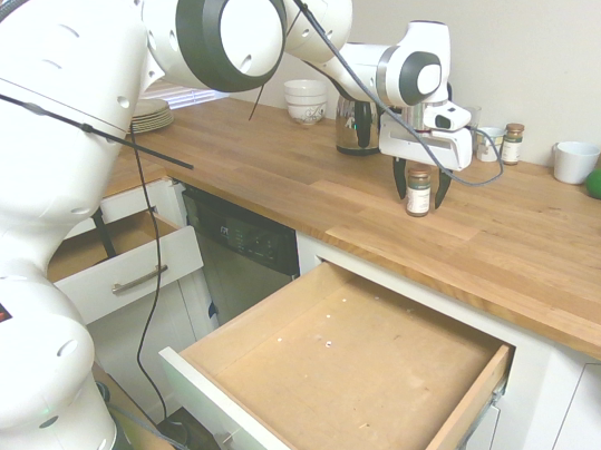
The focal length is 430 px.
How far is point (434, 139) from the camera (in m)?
0.834
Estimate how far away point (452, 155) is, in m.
0.821
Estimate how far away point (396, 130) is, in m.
0.880
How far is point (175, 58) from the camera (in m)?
0.391
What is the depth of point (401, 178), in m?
0.931
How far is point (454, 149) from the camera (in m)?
0.813
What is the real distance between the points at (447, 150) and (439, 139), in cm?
2.6
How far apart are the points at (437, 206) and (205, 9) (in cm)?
63.3
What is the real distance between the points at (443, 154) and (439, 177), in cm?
5.3
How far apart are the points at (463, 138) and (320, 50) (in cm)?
35.4
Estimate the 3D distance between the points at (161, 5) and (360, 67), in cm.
40.6
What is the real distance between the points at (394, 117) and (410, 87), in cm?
18.6
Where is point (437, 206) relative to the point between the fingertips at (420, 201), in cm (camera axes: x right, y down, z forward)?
3.0, 1.6, -3.5
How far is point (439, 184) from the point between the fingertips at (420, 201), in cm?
7.4
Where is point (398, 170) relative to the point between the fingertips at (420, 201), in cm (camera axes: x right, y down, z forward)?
-4.9, -6.3, -1.2
